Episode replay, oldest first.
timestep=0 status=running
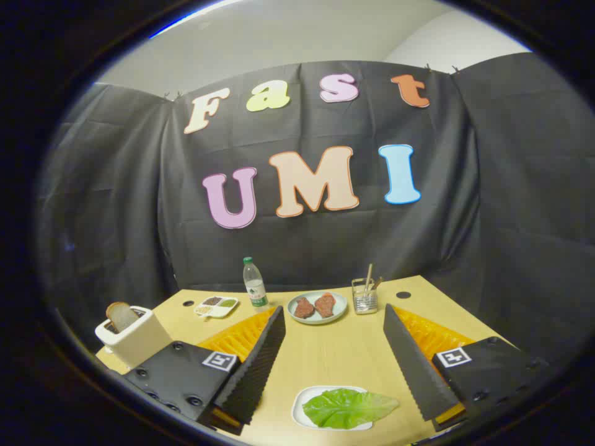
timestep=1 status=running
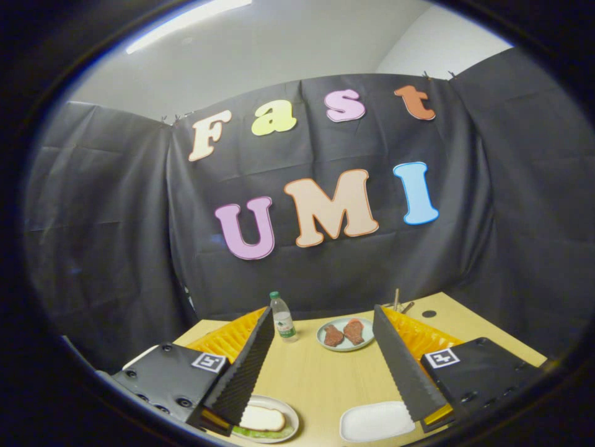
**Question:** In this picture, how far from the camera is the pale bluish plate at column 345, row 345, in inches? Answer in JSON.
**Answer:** {"estimate_in": 21.4}

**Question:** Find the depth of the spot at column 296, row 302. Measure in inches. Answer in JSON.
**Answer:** {"estimate_in": 36.5}

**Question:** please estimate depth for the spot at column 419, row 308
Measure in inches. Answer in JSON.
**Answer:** {"estimate_in": 26.3}

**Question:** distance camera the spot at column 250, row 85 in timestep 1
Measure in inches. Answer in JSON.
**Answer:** {"estimate_in": 40.1}

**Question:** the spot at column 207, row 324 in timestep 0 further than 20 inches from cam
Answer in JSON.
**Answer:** {"estimate": true}

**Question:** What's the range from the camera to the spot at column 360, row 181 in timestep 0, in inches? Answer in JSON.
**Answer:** {"estimate_in": 34.5}

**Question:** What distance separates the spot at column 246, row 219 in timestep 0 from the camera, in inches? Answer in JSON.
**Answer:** {"estimate_in": 38.6}

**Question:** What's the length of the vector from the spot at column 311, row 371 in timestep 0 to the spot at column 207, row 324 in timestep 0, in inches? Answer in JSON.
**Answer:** {"estimate_in": 17.4}

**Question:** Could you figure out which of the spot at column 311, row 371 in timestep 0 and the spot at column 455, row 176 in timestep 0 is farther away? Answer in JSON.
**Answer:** {"estimate": "spot at column 455, row 176 in timestep 0"}

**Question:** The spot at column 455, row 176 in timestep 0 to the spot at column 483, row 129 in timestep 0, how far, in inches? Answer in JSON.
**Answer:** {"estimate_in": 14.2}

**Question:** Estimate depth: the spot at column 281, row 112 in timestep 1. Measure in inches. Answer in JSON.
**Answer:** {"estimate_in": 37.0}

